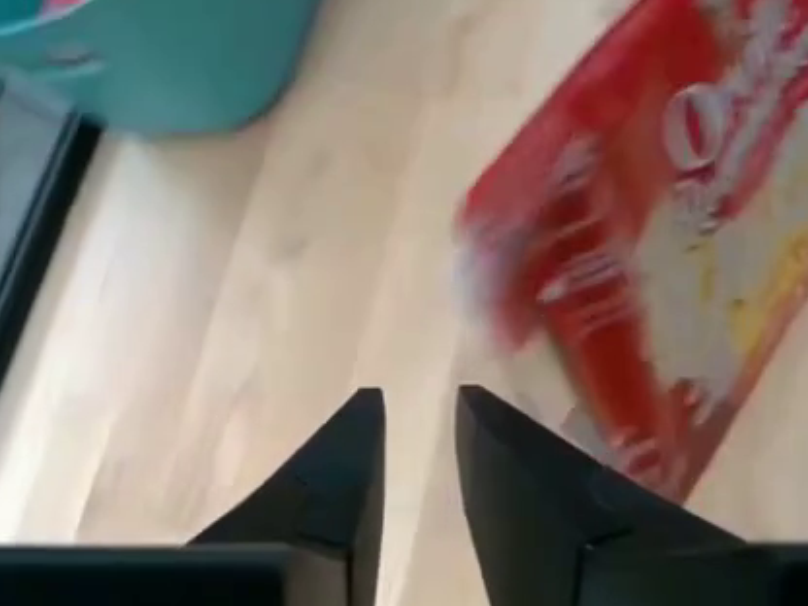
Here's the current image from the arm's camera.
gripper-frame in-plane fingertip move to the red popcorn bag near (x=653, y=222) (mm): right: 55, up: 26
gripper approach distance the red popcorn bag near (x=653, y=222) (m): 0.043
